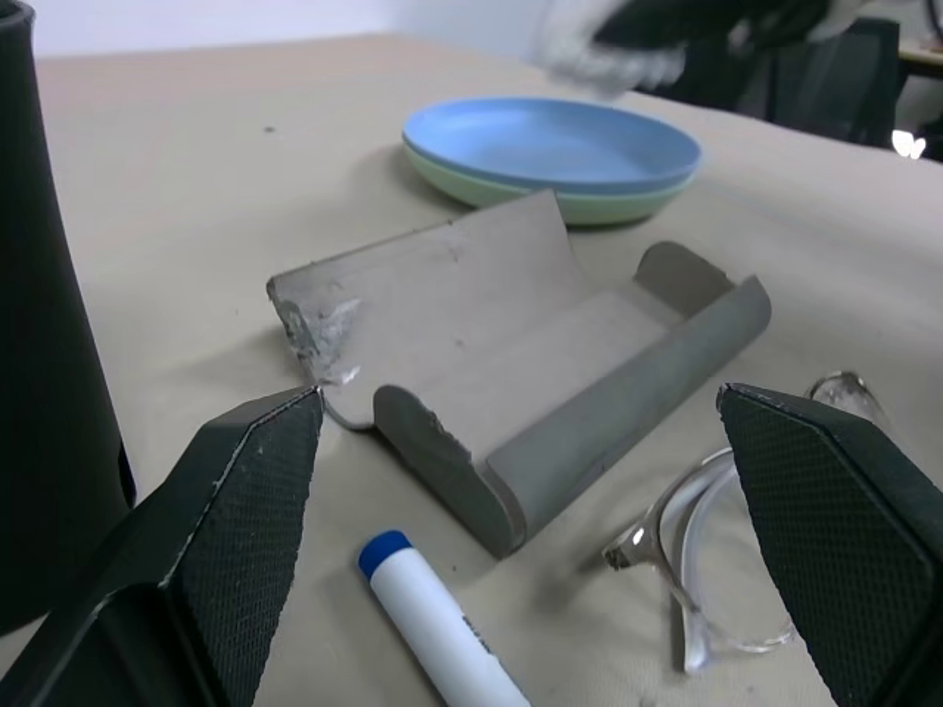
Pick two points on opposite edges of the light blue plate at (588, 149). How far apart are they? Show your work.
Real span ≈ 17.9 cm
Opposite edges: (406, 127), (697, 163)
Apparent span = √((697 − 406)² + (163 − 127)²) = 293 px
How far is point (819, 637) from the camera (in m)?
0.07
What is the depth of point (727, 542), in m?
0.16
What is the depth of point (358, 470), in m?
0.17
